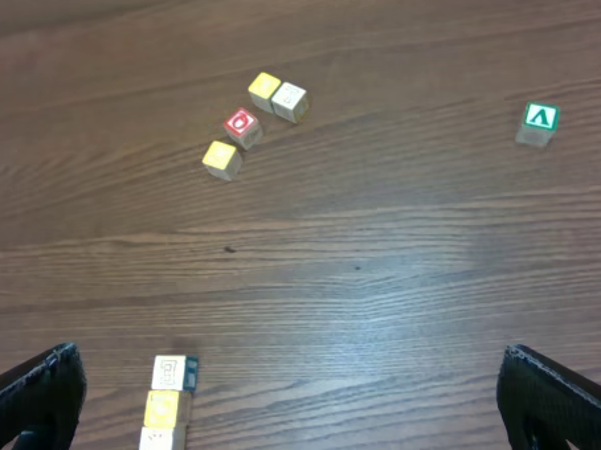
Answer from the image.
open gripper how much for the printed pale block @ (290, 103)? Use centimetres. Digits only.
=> 3.9
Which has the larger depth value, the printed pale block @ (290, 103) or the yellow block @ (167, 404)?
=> printed pale block
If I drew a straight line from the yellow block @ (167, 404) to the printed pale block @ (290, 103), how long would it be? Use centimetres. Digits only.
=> 32.8
